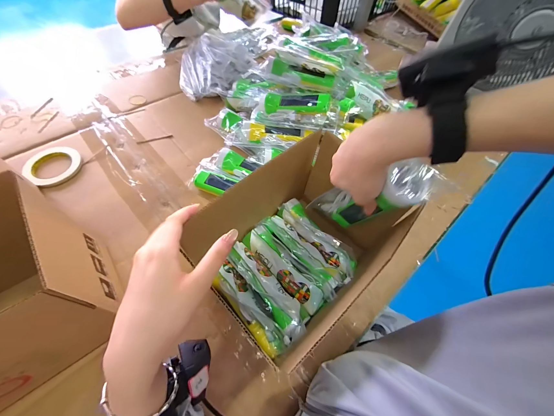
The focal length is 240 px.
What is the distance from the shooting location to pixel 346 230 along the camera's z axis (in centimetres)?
49.5

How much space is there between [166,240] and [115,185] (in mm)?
410

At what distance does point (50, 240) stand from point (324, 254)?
377 millimetres

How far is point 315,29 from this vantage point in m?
0.674

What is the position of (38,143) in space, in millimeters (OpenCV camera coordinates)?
(-587, -159, 590)

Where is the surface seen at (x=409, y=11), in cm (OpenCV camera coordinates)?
(57.3, -85.4, 104.2)

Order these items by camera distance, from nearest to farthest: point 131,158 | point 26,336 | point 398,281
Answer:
point 26,336
point 398,281
point 131,158

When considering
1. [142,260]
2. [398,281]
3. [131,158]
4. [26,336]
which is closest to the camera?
[142,260]

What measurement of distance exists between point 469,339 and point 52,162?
0.793 meters

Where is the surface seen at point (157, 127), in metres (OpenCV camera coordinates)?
(-0.315, -0.213, 0.633)

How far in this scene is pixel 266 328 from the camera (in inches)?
13.63

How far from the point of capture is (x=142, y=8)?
0.688 metres

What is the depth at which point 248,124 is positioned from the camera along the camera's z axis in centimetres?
54.1

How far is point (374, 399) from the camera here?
197mm

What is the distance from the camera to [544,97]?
16.3 centimetres

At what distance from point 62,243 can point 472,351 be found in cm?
45.9

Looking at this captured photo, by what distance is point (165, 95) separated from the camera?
27.91 inches

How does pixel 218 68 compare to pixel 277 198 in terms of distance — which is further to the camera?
pixel 218 68

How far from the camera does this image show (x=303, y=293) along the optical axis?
0.379m

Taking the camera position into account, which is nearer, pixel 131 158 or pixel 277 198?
pixel 277 198

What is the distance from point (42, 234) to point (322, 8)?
3.823 feet

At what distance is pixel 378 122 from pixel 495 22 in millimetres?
701

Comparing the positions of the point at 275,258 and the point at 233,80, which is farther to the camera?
the point at 233,80
